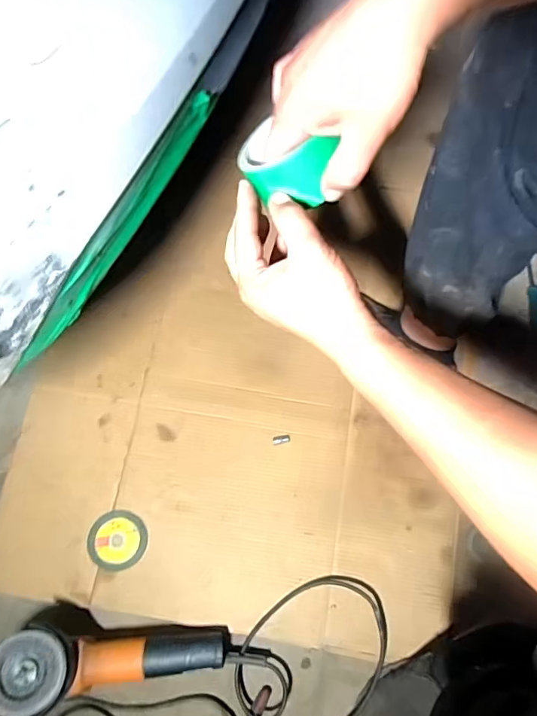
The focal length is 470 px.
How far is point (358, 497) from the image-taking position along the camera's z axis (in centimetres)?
69.6

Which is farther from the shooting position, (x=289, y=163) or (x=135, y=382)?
(x=135, y=382)

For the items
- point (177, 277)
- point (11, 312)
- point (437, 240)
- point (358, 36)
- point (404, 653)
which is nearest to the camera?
point (358, 36)

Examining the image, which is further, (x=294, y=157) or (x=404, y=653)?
(x=404, y=653)

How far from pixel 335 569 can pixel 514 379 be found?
44.1 centimetres

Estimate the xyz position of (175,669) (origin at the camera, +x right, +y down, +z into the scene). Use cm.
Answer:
(-12.4, 41.6, 57.3)

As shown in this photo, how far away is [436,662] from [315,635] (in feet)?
0.544

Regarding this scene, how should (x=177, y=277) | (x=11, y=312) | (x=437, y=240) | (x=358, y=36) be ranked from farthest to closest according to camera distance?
1. (x=177, y=277)
2. (x=437, y=240)
3. (x=11, y=312)
4. (x=358, y=36)

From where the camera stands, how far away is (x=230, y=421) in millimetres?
746

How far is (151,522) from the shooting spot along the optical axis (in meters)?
0.687

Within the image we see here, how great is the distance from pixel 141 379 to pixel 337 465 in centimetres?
34.7

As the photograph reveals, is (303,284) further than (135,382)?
No

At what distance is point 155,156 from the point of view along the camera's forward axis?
0.456m

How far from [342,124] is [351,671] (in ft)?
2.182

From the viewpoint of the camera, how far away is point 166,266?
0.862 metres

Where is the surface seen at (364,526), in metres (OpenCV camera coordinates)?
(0.150, 0.261, 0.678)

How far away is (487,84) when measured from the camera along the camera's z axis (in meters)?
0.371

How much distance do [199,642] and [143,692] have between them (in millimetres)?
106

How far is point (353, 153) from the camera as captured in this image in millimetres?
353

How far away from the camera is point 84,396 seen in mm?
757

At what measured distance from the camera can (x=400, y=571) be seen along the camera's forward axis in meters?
0.648

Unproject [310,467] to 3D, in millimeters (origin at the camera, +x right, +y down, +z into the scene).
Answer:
(69, 177, 717)

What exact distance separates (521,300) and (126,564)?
795 millimetres
